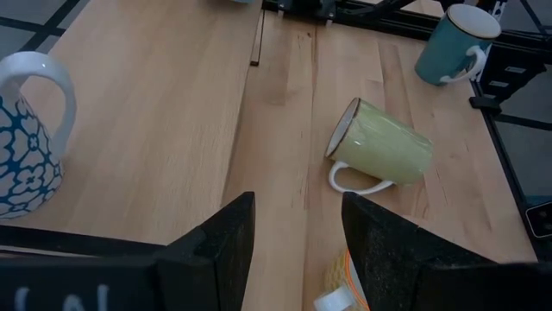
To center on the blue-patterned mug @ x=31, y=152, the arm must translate left.
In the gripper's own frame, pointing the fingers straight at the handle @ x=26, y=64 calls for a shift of 14cm to the left and 5cm up.
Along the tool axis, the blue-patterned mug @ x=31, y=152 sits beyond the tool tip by 6cm.
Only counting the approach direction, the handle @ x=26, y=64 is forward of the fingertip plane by 5cm.
